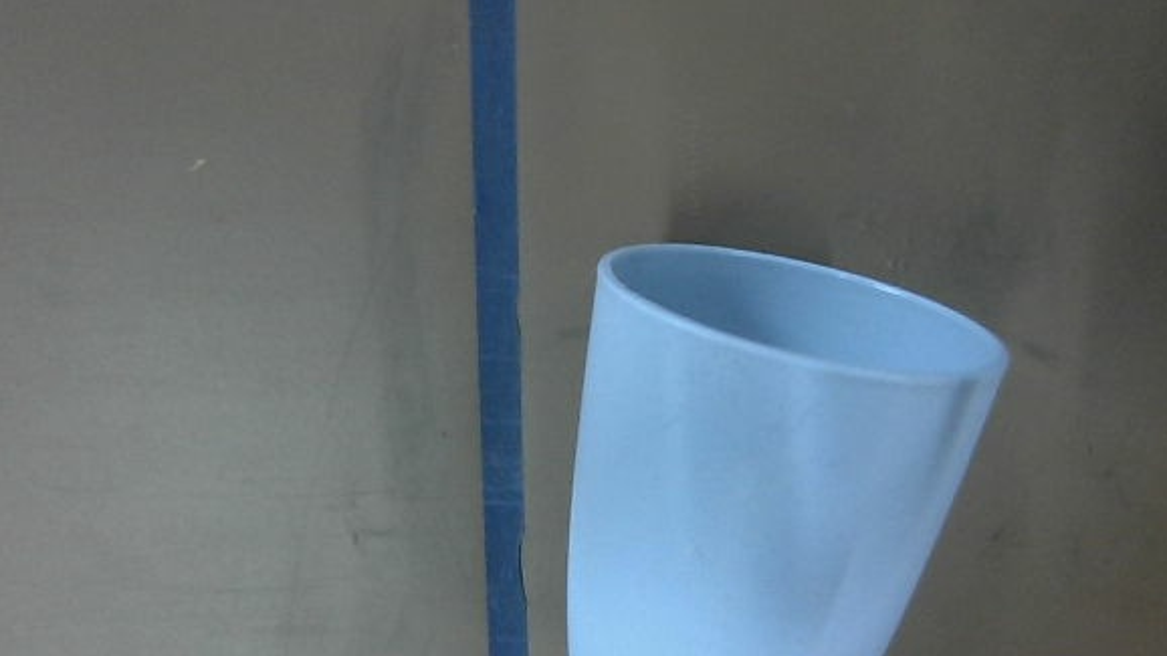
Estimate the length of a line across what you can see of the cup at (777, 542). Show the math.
Physical size: about 6.7 cm
Endpoints: (571, 517), (926, 560)
Apparent size = sqrt((926 - 571)^2 + (560 - 517)^2) = 358 px
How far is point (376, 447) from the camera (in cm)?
22.9
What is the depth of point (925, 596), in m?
0.243
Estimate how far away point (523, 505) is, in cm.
23.4
